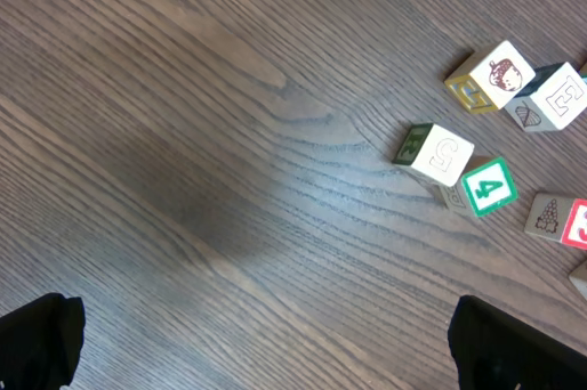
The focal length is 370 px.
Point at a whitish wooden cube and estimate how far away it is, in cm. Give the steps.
Position in the image: (488, 80)
Edge pixels: (470, 56), (509, 99)
Apparent span = √((509 - 470)² + (99 - 56)²) = 58 px
Real span ≈ 3.7 cm
Distance = focal length · real span / apparent span = 370 · 3.7 / 58 = 23.6 cm
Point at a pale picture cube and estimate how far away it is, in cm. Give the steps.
Position in the image: (435, 152)
Edge pixels: (405, 138), (462, 169)
Apparent span = √((462 - 405)² + (169 - 138)²) = 65 px
Real span ≈ 4.0 cm
Distance = focal length · real span / apparent span = 370 · 4.0 / 65 = 22.8 cm
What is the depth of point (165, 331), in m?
0.26
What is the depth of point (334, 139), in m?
0.25
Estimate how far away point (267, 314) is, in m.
0.26
